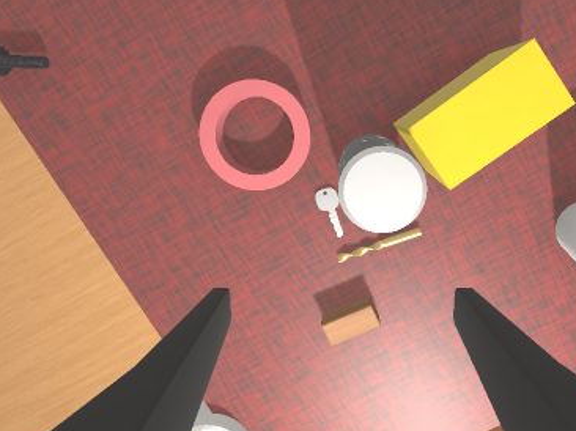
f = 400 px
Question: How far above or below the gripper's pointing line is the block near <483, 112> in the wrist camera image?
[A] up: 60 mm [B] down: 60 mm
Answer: A

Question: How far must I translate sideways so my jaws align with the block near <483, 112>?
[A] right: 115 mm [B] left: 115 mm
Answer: A

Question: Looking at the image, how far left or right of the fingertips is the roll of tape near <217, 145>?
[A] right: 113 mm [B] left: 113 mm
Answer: B

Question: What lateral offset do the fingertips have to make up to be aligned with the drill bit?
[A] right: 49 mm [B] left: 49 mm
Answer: A

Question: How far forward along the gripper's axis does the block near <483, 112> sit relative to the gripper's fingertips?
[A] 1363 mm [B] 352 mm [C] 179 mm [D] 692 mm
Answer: C

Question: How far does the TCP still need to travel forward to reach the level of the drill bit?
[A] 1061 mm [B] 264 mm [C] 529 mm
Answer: B

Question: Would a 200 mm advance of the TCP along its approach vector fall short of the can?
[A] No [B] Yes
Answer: A

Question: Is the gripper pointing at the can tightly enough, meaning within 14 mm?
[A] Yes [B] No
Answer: B

